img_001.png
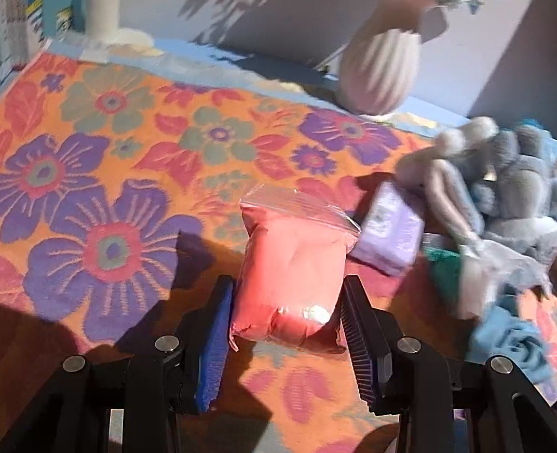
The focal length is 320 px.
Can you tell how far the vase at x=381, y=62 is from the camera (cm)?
29.2
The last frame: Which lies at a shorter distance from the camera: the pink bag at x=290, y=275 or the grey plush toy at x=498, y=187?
pink bag
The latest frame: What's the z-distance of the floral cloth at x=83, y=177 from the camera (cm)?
19.6
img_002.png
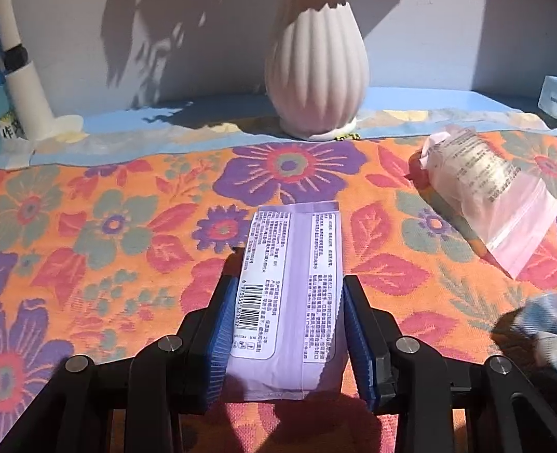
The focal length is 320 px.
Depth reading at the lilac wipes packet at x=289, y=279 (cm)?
11.8
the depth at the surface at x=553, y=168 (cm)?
21.8
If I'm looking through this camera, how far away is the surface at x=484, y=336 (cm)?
13.3
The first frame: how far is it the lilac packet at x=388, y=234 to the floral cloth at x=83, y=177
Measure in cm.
21.9
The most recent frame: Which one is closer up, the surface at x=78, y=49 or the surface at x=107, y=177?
surface at x=107, y=177
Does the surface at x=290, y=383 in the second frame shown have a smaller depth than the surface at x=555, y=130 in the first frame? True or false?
True
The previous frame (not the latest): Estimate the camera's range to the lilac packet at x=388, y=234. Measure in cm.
20.6
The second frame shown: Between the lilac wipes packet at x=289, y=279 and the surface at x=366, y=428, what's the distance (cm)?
7.4
